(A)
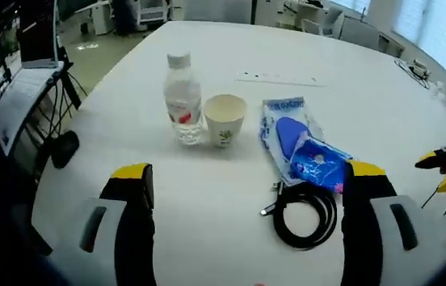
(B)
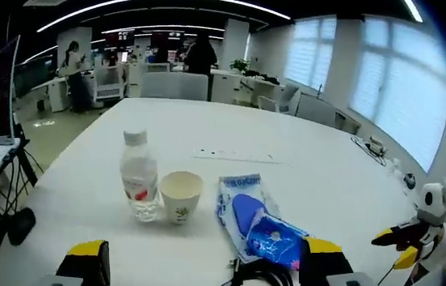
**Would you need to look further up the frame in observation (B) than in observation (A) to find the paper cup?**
no

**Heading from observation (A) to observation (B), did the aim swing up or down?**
up

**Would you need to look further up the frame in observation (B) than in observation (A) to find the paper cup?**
no

